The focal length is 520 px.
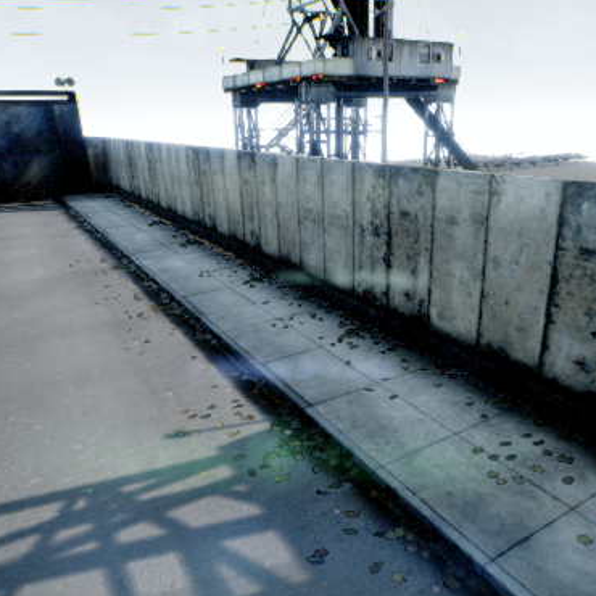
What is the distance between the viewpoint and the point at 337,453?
725 centimetres

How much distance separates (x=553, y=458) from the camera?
6.60 m

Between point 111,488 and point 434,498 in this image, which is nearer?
point 434,498

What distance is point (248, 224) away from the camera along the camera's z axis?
637 inches

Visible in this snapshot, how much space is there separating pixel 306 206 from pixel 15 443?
7.97 metres

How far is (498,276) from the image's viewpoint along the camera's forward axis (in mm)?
7948

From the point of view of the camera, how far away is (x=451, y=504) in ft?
19.4

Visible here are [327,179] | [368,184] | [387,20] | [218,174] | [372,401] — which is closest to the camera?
[372,401]

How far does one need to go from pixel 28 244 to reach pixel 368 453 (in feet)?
63.2

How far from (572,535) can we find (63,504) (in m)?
6.07

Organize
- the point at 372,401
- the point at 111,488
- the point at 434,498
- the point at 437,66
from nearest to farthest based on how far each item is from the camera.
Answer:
the point at 434,498 → the point at 111,488 → the point at 372,401 → the point at 437,66

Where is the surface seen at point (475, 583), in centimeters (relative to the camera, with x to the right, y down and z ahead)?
(183, 292, 506)

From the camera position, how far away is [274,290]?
45.6ft

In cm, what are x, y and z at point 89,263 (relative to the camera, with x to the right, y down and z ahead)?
(-710, -116, 1821)

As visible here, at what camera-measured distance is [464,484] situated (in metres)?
6.23

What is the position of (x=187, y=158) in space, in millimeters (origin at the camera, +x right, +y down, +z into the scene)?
(-4120, -5257, 20058)

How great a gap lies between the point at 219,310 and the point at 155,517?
678cm

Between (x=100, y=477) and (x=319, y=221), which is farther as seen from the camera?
(x=319, y=221)

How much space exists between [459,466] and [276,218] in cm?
941

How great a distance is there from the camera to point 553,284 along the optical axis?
7116mm

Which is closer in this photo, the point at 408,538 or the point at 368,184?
the point at 408,538

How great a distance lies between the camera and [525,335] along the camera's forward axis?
768 centimetres

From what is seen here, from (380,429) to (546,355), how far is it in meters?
2.70
